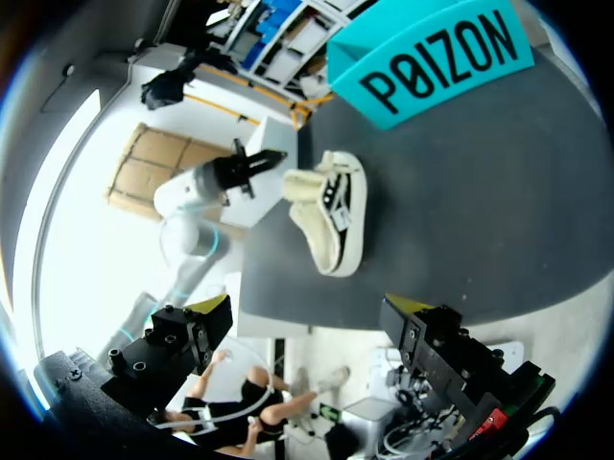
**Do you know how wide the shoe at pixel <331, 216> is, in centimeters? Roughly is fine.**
Probably around 14 centimeters.

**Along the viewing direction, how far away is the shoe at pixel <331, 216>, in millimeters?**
About 334 millimeters from the camera.

